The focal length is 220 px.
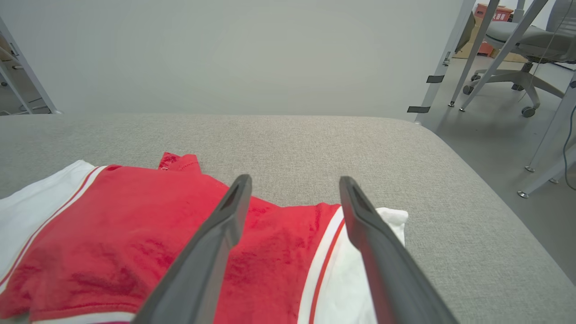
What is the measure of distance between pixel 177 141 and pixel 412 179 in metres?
0.350

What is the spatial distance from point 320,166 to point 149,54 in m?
0.575

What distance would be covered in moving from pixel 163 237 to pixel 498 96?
7.442ft

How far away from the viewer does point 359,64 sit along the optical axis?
0.583 metres

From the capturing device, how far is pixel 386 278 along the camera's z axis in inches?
2.43

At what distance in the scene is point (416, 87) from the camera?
0.618 meters

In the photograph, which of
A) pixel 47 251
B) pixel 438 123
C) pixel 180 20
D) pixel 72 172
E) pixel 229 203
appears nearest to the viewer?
pixel 229 203

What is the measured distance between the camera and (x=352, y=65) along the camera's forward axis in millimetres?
585

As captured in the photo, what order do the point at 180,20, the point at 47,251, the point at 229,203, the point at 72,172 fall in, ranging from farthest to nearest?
the point at 180,20 → the point at 72,172 → the point at 47,251 → the point at 229,203

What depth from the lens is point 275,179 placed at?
28.4cm

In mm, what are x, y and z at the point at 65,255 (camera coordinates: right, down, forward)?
(-162, 69, 154)

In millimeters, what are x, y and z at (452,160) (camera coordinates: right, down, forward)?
(266, 0, 350)

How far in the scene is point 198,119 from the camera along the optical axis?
1.368 ft

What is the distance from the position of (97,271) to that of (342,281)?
179mm

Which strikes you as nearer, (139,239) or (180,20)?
(139,239)

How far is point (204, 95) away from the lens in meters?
0.649

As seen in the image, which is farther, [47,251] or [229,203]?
[47,251]

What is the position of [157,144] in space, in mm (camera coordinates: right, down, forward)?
(-199, -25, 335)

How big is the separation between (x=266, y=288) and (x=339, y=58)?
56.7 cm

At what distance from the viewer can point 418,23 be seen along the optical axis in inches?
20.34

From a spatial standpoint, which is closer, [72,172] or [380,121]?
[72,172]

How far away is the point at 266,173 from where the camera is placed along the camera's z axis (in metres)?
0.291

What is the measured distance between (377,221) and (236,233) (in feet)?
0.169
